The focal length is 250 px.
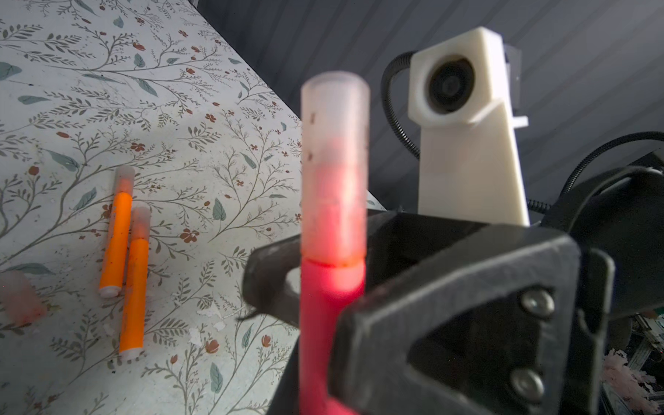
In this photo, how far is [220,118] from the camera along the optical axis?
0.417m

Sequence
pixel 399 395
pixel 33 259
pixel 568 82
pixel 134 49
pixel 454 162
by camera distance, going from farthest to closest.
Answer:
pixel 568 82
pixel 134 49
pixel 33 259
pixel 454 162
pixel 399 395

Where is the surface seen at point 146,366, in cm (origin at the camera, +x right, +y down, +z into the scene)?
(-15.7, 12.6, 20.9)

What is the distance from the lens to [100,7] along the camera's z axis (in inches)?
15.04

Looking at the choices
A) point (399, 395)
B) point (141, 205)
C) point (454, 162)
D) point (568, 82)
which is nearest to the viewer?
point (399, 395)

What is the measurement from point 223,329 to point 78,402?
0.107 metres

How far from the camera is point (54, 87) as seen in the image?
0.912ft

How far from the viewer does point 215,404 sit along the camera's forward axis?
223 mm

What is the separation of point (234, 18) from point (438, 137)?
27.00 inches

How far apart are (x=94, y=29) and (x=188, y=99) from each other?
5.73 inches

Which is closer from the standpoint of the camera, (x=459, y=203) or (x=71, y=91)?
(x=459, y=203)

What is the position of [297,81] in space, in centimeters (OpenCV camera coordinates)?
(-8.5, -28.9, 60.5)

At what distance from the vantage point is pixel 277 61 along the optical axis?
23.66 inches

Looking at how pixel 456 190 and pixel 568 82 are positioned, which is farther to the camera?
pixel 568 82

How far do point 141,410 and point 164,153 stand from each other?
0.259 m

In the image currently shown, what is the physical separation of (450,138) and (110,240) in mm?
291

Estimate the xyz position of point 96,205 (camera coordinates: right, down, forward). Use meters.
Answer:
(-0.237, -0.002, 0.246)

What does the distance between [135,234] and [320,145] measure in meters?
0.275

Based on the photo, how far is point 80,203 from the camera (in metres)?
0.239

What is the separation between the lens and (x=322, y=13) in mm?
519

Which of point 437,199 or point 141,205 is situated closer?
point 437,199

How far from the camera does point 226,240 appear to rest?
1.020 feet

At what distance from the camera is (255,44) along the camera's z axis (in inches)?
23.83
